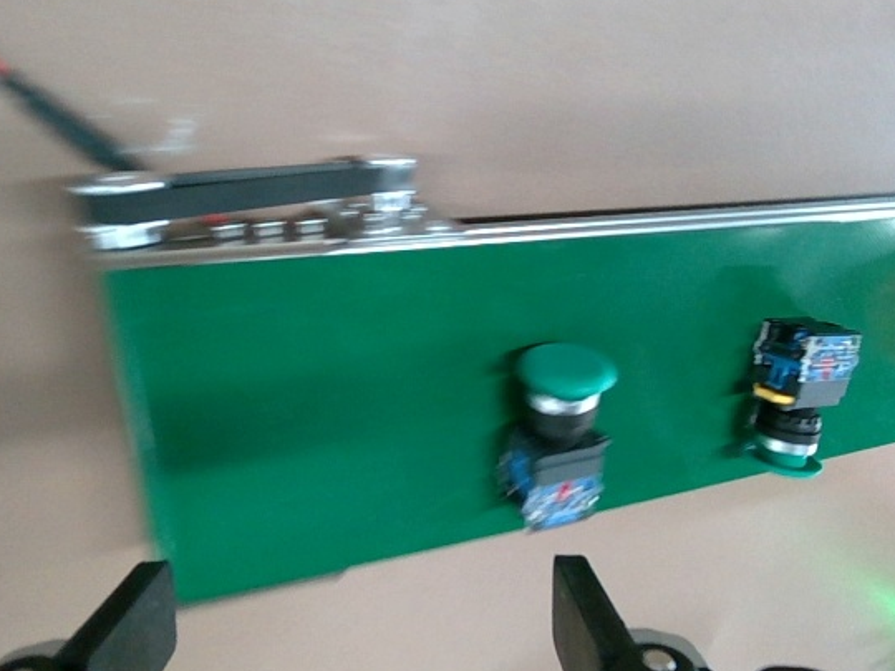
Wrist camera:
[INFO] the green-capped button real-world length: 4.5 cm
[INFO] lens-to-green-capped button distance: 27.4 cm
